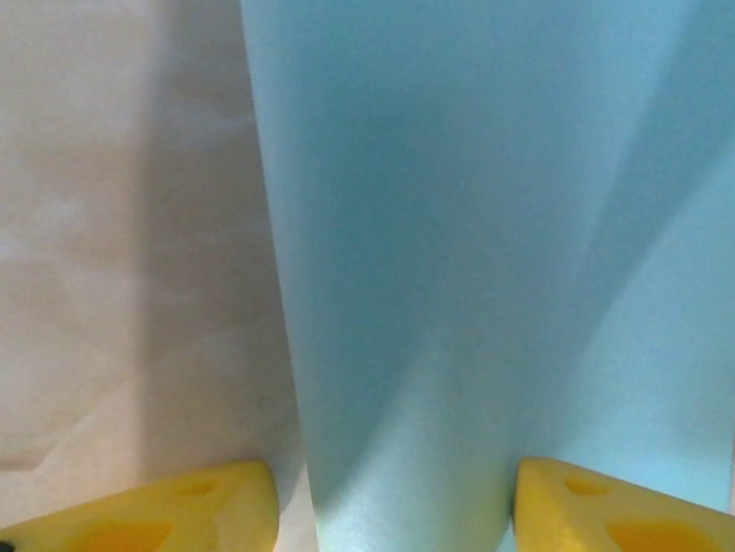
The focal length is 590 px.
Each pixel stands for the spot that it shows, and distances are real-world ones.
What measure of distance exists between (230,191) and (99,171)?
0.62 inches

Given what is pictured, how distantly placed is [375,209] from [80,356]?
0.044 metres

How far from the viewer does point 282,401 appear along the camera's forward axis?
8.9 cm

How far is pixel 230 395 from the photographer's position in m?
0.086

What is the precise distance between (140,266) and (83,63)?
0.083ft

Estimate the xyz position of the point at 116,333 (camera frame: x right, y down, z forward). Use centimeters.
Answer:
(-3.3, 0.8, 7.9)

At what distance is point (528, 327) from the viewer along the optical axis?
0.098 metres

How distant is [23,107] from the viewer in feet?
0.224

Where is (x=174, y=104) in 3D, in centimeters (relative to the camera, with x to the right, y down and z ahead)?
(-2.4, -2.1, 7.3)

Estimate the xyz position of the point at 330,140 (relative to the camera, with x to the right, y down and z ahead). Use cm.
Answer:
(-0.5, -1.8, 8.0)

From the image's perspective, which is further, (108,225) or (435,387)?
(435,387)

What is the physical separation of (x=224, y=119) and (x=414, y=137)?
26mm

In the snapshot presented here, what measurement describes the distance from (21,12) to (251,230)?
3.6cm

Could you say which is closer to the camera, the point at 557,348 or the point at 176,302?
the point at 176,302

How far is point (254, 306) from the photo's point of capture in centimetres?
8.3

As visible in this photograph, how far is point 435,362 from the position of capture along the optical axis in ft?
0.309

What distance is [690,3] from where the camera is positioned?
0.294 ft

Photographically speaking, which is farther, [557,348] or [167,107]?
[557,348]

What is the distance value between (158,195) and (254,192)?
0.039 ft

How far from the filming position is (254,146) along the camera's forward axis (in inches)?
3.03

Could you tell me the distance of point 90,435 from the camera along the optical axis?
0.082 meters
